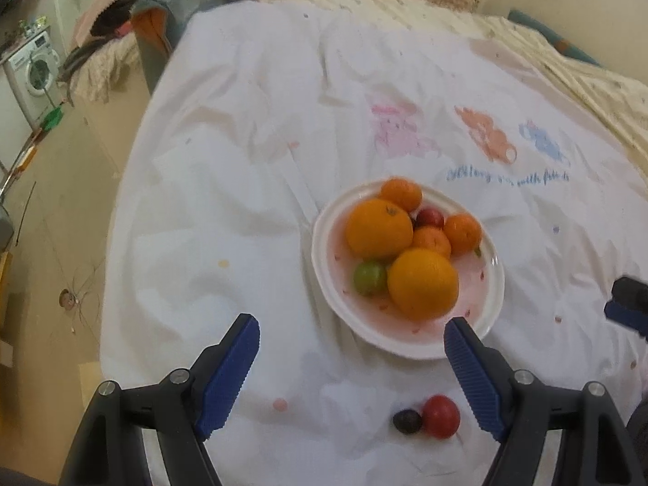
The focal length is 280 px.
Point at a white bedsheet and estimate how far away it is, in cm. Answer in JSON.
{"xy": [276, 107], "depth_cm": 35.4}
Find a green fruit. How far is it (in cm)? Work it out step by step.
Position in the image: (370, 274)
Edges: (370, 261), (370, 296)
Span in the image = 296 - 261 = 35 px
True span ~ 3.0 cm
Depth = focal length * true span / span in the image = 280 * 3.0 / 35 = 24.0 cm
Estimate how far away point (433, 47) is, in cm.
60.3
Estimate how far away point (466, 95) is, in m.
0.47
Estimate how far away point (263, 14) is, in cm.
49.5
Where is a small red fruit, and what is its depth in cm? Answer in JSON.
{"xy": [429, 216], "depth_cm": 28.7}
